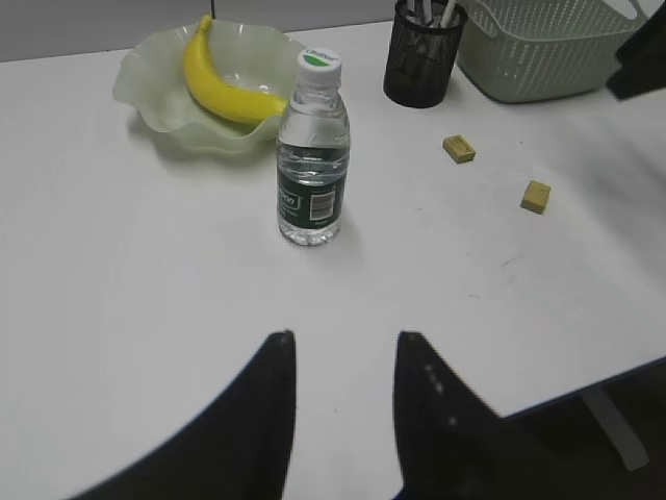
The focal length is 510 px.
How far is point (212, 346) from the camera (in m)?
0.387
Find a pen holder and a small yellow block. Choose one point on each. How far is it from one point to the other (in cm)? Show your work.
Pen holder: pixel (421, 52), depth ≈ 56.6 cm
Small yellow block: pixel (456, 146), depth ≈ 55.4 cm
Offset across the image ≈ 11.1 cm
Depth offset = 56.6 - 55.4 = 1.2 cm
Distance = sqrt(offset across the image^2 + depth offset^2) = sqrt(11.1^2 + 1.2^2) = 11.2 cm
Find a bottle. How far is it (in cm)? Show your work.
Location: (313, 135)
Opposite edges: (277, 147), (349, 147)
Size in pixels = 349 - 277 = 72 px
Physical size ≈ 5.5 cm
Distance = focal length * physical size / size in pixels = 510 * 5.5 / 72 = 39.0 cm
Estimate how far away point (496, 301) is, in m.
0.435
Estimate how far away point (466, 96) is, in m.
0.639
